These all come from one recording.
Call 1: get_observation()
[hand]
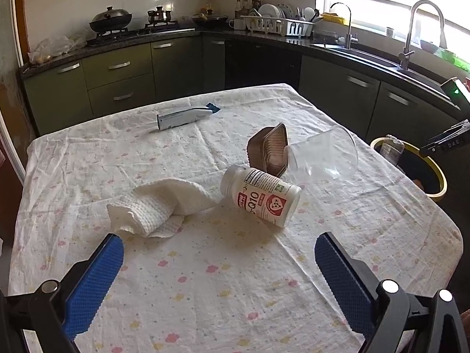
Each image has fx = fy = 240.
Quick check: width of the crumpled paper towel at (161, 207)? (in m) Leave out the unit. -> 0.061
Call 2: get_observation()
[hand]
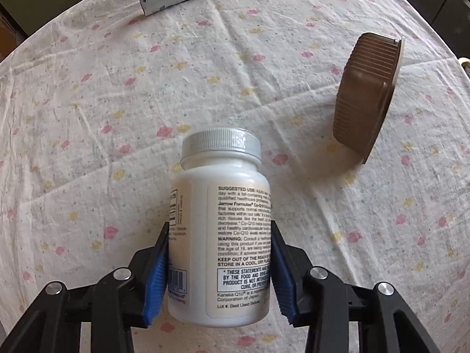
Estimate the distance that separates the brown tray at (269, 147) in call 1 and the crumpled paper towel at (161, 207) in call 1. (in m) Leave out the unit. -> 0.144
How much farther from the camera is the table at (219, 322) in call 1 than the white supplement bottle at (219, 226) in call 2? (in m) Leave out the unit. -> 0.081
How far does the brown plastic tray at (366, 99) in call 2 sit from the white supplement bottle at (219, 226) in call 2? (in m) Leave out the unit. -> 0.087
